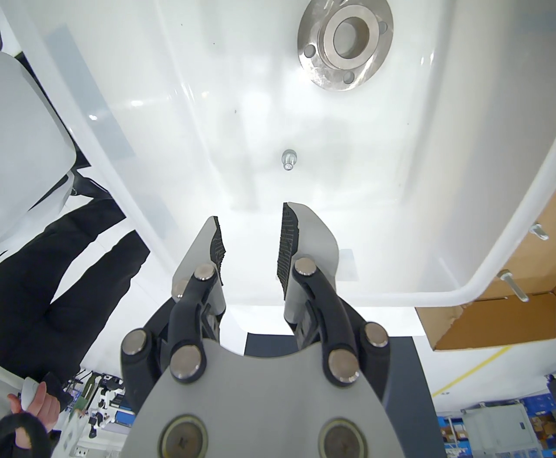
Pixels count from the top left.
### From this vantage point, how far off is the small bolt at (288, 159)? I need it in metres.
0.170

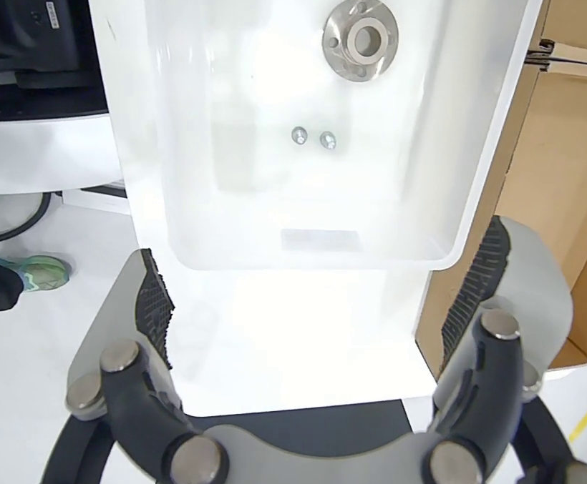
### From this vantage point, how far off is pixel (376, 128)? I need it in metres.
0.280

